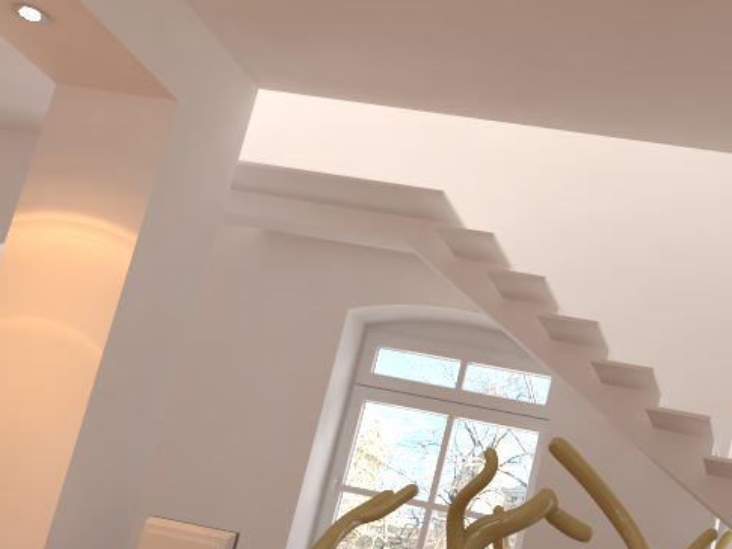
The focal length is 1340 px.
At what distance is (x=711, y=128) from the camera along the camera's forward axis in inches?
234

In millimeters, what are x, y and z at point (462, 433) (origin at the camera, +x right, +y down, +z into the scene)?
(691, 1142, 9555)

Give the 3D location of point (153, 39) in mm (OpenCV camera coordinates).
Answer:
(-903, -1005, 5978)

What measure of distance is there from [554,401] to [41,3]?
3368 millimetres

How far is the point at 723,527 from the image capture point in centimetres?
713

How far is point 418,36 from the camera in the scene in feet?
19.3

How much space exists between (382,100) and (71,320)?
184 centimetres

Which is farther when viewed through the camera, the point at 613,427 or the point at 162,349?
the point at 613,427

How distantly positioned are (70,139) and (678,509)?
3.55 meters

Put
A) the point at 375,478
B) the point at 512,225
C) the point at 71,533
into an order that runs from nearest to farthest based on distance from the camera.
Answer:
the point at 71,533
the point at 512,225
the point at 375,478

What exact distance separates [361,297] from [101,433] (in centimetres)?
216

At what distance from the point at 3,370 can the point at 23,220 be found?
27.4 inches

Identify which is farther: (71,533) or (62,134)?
(62,134)

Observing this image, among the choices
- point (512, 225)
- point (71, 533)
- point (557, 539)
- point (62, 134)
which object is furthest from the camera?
point (512, 225)

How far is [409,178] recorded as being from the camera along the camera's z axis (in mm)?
7953

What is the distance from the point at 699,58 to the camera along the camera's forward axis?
210 inches

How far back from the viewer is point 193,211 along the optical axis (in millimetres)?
6546

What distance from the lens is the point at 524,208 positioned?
25.2ft

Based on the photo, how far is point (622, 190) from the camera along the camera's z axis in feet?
24.7

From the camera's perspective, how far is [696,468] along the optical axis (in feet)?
20.6

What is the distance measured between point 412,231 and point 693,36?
229cm

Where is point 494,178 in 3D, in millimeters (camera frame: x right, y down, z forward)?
(748, -558, 7796)

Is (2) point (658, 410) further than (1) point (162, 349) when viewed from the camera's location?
No
